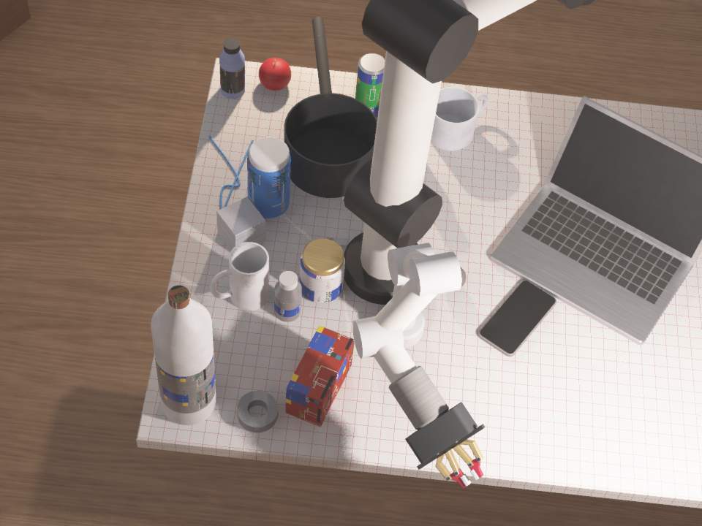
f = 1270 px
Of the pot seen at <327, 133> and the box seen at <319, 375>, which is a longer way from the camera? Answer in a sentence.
The pot is farther.
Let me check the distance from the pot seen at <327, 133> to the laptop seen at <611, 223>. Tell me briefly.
Straight line: 55 cm.
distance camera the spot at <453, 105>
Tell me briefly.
Close to 239 cm.
